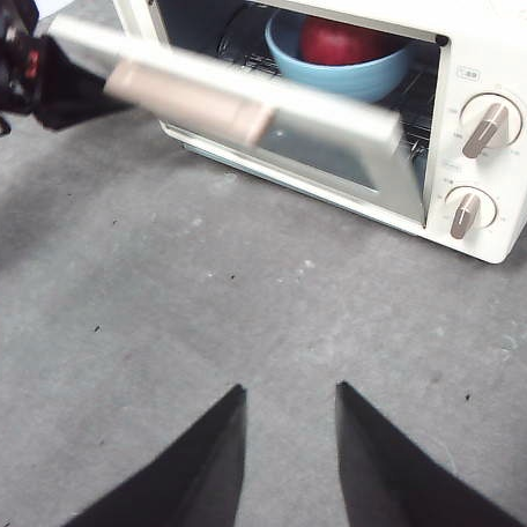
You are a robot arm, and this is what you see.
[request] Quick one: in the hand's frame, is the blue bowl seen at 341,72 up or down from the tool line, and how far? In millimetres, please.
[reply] Up 73 millimetres.
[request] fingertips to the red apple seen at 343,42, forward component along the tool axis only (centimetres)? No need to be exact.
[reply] ~31 centimetres.
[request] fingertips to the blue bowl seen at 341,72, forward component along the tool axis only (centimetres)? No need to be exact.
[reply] ~30 centimetres.
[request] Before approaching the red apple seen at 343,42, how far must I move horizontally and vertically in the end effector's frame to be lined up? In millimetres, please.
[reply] Right 39 millimetres / up 93 millimetres.
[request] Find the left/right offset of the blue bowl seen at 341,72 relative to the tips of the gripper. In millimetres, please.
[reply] Right 37 millimetres.
